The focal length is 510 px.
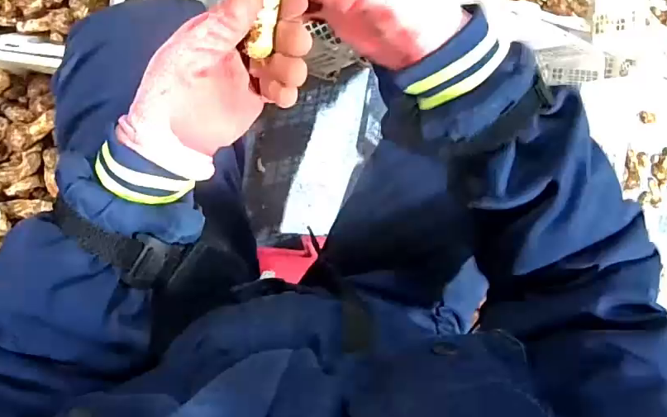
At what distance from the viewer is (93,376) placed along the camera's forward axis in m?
0.287

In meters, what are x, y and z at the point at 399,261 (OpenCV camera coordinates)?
(0.074, 0.058, 0.558)

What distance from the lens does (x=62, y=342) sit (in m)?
0.272

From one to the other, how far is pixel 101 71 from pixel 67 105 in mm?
43

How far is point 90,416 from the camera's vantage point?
0.225 metres

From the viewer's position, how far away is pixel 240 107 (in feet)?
1.056

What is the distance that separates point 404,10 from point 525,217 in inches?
6.00

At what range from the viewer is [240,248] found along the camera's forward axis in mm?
471

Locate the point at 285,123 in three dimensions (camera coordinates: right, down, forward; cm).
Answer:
(-8.7, -15.4, 91.3)

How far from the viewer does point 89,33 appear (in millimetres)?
365

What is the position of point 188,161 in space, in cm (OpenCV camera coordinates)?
(-8.9, -2.8, 30.4)

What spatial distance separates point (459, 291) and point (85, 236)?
37.5 cm

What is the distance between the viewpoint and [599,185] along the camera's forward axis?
1.004 feet

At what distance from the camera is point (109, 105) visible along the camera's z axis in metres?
0.356

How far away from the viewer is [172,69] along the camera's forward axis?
0.875 ft
